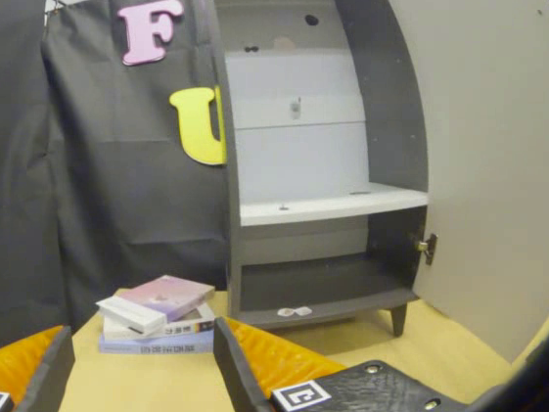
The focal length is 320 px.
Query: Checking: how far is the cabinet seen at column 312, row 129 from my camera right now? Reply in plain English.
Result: The cabinet seen at column 312, row 129 is at a depth of 79.8 cm.
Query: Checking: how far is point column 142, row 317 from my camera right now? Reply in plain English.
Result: Point column 142, row 317 is at a depth of 60.3 cm.
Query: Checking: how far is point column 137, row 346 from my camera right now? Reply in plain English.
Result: Point column 137, row 346 is at a depth of 58.8 cm.
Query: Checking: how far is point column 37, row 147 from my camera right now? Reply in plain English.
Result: Point column 37, row 147 is at a depth of 89.8 cm.
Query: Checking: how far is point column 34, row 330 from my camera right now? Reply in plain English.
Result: Point column 34, row 330 is at a depth of 81.8 cm.
